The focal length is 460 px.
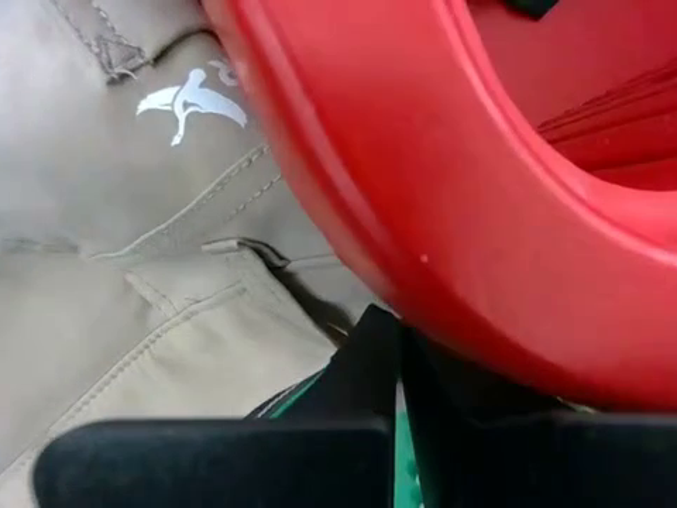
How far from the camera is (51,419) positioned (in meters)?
0.20

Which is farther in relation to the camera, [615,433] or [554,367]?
[554,367]

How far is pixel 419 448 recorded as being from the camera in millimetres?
86

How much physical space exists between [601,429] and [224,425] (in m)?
0.03

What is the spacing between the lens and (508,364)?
5.8 cm

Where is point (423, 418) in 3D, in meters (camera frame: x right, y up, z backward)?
(0.015, -0.030, -0.083)

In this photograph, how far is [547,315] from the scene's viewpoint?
55 millimetres

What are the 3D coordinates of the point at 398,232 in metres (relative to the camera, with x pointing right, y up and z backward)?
(0.007, 0.002, -0.052)

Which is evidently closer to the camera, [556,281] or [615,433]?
[615,433]

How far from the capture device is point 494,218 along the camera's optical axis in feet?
0.17

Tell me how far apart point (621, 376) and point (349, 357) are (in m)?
0.04

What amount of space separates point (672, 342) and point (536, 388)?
1.8cm

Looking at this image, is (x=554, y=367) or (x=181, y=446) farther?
(x=554, y=367)

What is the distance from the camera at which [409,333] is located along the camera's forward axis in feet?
0.29

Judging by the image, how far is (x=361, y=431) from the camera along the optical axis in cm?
3.5

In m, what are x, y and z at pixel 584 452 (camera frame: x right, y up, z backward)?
(0.020, -0.016, -0.037)

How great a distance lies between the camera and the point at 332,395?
0.205ft

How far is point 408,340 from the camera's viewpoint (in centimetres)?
8.8

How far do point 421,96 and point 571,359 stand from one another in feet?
0.12
